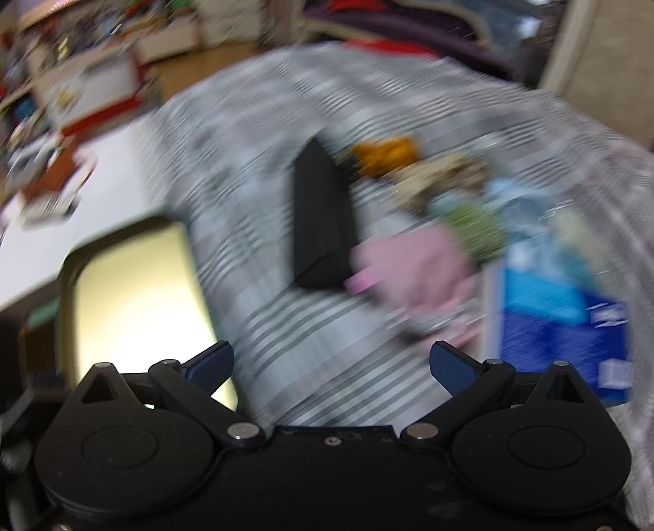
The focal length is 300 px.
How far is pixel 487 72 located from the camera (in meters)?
1.019

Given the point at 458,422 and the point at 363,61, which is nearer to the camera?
the point at 458,422

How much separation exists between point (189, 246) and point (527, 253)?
36.8cm

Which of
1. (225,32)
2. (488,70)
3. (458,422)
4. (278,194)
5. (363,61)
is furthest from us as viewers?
(225,32)

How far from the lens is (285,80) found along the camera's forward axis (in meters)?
0.491

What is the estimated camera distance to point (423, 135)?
0.412m

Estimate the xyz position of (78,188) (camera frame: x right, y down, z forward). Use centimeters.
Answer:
(-52.4, -16.2, 44.1)

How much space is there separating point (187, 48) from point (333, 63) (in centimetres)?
212.9

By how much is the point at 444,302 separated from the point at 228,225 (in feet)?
0.771

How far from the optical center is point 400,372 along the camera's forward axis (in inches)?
9.05

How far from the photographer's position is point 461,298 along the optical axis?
0.705 feet

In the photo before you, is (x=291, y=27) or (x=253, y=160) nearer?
(x=253, y=160)

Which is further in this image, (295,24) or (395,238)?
(295,24)

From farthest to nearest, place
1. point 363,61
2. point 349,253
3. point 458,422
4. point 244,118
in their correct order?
point 363,61 > point 244,118 > point 349,253 > point 458,422

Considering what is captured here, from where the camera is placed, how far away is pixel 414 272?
0.721 ft

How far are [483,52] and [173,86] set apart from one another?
1.783 meters

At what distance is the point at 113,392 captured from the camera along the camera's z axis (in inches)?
2.47

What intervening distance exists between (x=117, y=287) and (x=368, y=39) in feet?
5.667

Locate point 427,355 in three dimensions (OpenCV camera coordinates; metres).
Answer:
(0.075, 0.071, 0.234)

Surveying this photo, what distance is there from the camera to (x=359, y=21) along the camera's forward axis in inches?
52.02

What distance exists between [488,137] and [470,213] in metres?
0.279

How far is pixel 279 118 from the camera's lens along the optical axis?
41.1 cm

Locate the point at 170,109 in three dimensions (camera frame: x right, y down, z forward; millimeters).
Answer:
(-355, -342, 521)
